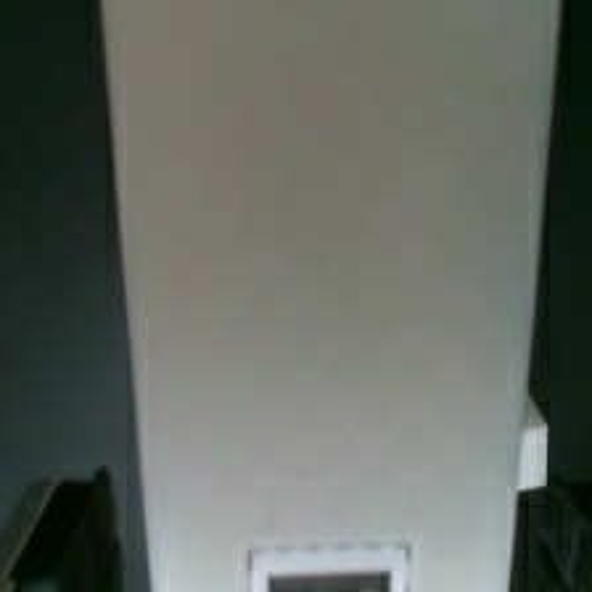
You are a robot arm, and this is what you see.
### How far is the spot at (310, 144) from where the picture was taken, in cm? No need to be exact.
5

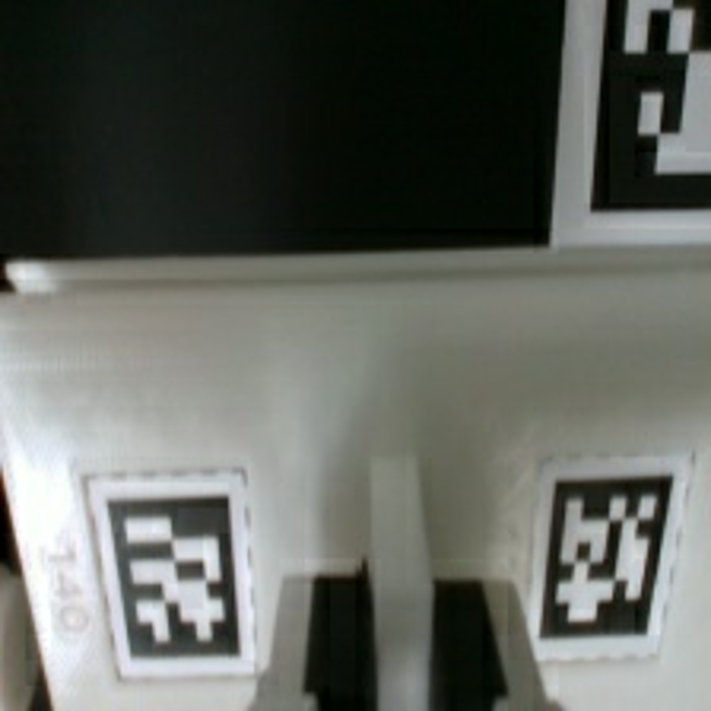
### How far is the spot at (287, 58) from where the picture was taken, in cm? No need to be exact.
14

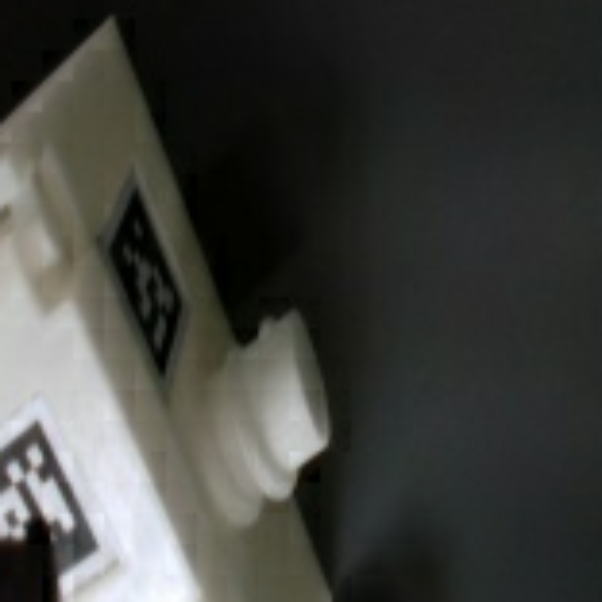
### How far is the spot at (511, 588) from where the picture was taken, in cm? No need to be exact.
20

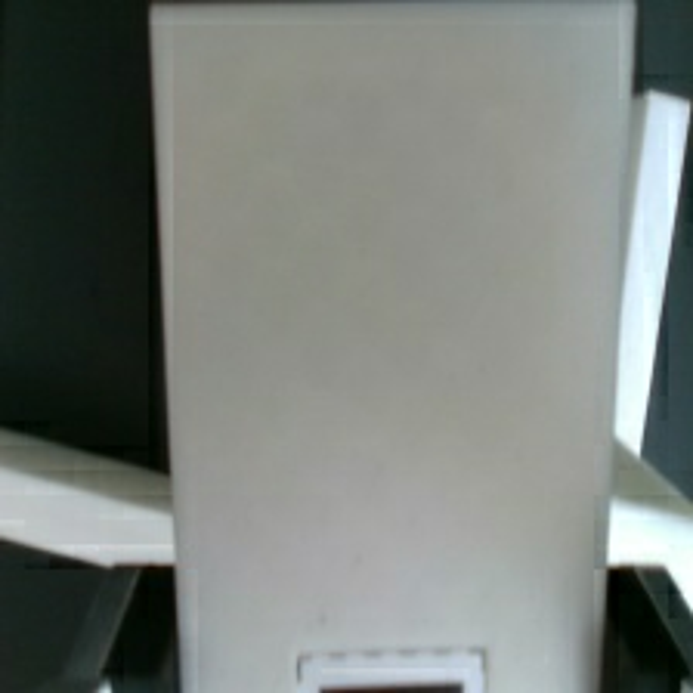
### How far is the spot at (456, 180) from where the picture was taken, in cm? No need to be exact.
7

